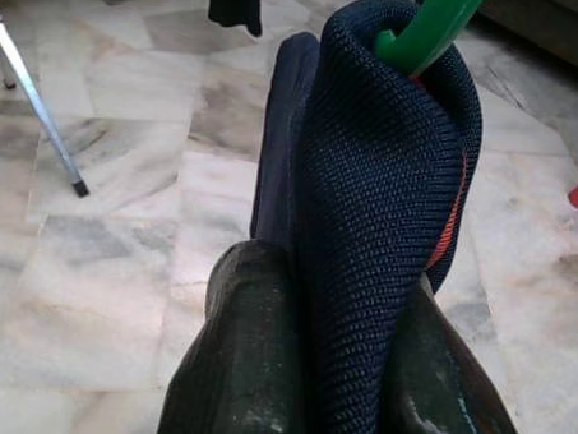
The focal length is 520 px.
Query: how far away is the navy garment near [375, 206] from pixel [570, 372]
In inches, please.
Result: Best guess: 39.2 inches.
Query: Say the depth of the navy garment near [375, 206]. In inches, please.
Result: 2.5 inches or so.
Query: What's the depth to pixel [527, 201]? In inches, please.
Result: I'd estimate 44.9 inches.
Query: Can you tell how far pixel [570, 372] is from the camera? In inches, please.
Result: Approximately 35.1 inches.
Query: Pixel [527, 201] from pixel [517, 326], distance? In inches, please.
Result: Just about 13.0 inches.
